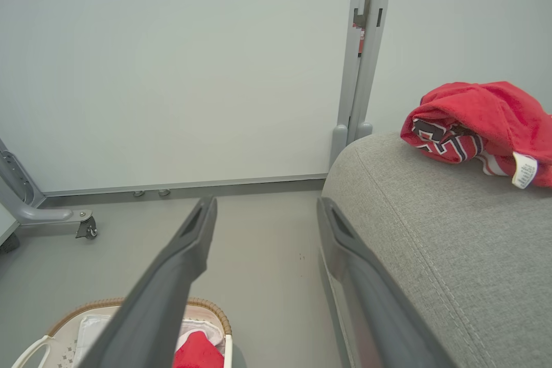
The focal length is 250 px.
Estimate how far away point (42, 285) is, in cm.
66.5
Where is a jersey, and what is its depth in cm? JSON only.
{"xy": [482, 123], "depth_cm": 24.6}
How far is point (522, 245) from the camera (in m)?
0.212
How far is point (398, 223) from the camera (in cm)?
28.6
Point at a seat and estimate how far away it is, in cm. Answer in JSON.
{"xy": [441, 239], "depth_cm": 24.6}
